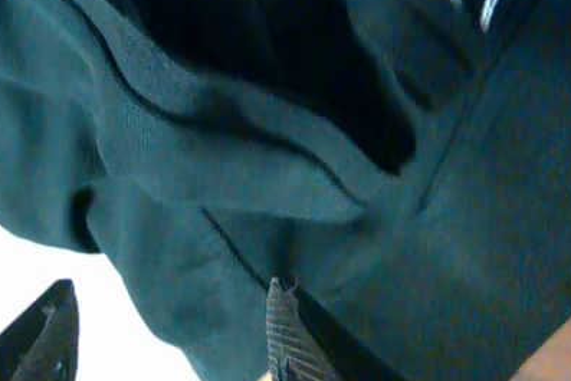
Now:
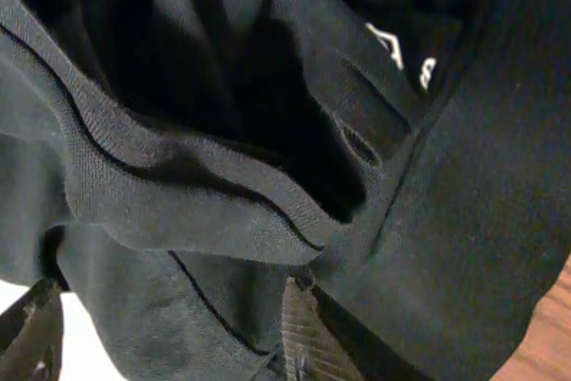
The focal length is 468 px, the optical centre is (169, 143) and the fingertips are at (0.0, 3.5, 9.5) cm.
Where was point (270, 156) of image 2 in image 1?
[313, 104]
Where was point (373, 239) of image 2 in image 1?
[422, 194]
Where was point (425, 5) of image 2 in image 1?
out of view
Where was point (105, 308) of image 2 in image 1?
[138, 269]
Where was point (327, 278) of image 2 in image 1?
[372, 237]
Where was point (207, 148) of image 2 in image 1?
[247, 94]
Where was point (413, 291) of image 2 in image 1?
[463, 251]
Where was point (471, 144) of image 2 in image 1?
[535, 89]
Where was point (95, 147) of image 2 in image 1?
[130, 92]
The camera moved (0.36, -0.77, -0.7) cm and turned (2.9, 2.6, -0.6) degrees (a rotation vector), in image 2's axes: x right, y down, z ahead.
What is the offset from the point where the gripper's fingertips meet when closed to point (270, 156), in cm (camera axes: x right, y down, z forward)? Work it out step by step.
In image 1: (313, 104)
Lens distortion: small
Without the rotation = (313, 104) rotated by (-2.9, -2.6, 0.6) degrees = (290, 129)
Shift in y = 129 - 156 = -27 px
Pixels from centre = 129 - 143 = -14 px
Depth = (focal length * move down - pixels from centre * move ahead) / shift = (468 * (-0.77) - (-14) * (-0.7)) / (-27) = (-360.36 - 9.8) / (-27) = -370.16 / (-27) = 13.7 cm
Right of the camera = (x - centre x) * depth / focal length = (270 - 169) * 13.7 / 468 = 3.0 cm
Down from the camera = (y - centre y) * depth / focal length = (156 - 143) * 13.7 / 468 = 0.4 cm
From the fingertips = (right, down, depth) - fingertips = (3.0, 0.4, 13.7) - (0.0, 3.5, 9.5) = (3.0, -3.1, 4.2) cm
Between the fingers? no
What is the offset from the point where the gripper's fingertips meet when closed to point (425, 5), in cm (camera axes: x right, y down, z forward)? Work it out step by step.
In image 1: out of view, so can't triangulate
Depth ~ 14.8 cm
Right of the camera = (x - centre x) * depth / focal length = (425 - 169) * 14.8 / 468 = 8.1 cm
Down from the camera = (y - centre y) * depth / focal length = (5 - 143) * 14.8 / 468 = -4.4 cm
From the fingertips = (right, down, depth) - fingertips = (8.1, -4.4, 14.8) - (0.0, 3.5, 9.5) = (8.1, -7.9, 5.3) cm
Between the fingers? no
